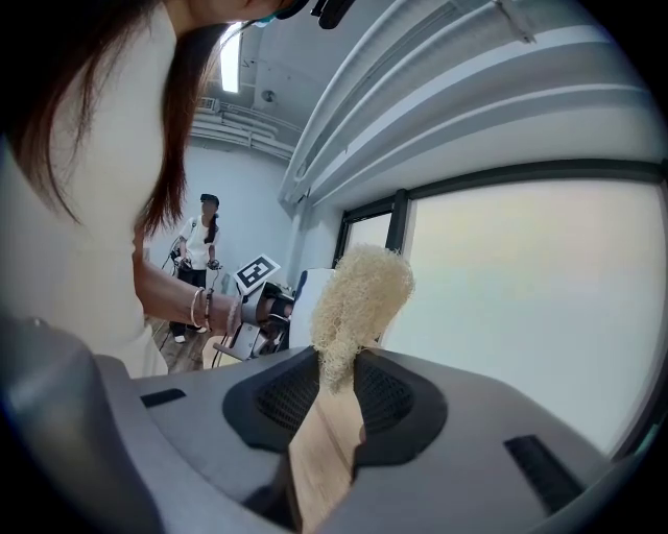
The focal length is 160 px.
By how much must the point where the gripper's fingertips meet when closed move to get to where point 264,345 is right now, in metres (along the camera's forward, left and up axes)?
(0.078, 0.085, -0.049)

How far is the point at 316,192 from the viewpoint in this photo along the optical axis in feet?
6.615

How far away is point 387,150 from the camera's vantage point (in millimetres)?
934

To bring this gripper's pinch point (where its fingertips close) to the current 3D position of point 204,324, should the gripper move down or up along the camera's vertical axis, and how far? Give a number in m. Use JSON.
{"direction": "down", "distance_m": 0.035}

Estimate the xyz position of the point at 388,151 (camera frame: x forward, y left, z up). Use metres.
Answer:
(0.931, -0.375, 0.814)

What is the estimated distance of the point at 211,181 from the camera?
6.395 feet

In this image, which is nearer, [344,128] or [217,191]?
[344,128]

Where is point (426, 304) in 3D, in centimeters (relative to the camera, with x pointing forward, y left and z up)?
(90.0, -57.2, -22.8)

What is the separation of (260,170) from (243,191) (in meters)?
0.457

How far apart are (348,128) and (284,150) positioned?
1889 millimetres

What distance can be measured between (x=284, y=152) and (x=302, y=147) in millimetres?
1465

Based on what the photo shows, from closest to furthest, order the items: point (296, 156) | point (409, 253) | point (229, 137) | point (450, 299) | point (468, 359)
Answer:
point (468, 359) < point (450, 299) < point (409, 253) < point (296, 156) < point (229, 137)

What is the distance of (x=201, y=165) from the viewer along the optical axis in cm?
184.5

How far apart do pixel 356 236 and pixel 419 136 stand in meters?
1.145

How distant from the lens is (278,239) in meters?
2.427

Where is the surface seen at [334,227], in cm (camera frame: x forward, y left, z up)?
(198.7, 0.8, 51.1)

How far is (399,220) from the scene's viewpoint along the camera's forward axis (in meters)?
1.107

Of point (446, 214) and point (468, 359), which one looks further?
point (446, 214)

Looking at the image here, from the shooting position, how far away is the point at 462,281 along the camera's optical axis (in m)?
0.723

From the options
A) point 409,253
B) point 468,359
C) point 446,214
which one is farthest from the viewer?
point 409,253

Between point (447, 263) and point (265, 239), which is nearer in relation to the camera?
point (447, 263)

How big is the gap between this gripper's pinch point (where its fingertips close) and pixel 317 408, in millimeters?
377

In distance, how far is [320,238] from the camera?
1.932m

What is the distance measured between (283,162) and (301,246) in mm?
1554

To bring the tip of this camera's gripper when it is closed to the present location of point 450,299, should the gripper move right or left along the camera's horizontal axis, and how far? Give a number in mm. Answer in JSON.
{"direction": "right", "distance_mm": 655}

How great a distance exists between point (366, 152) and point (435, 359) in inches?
58.90

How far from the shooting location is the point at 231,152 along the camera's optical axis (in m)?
2.014
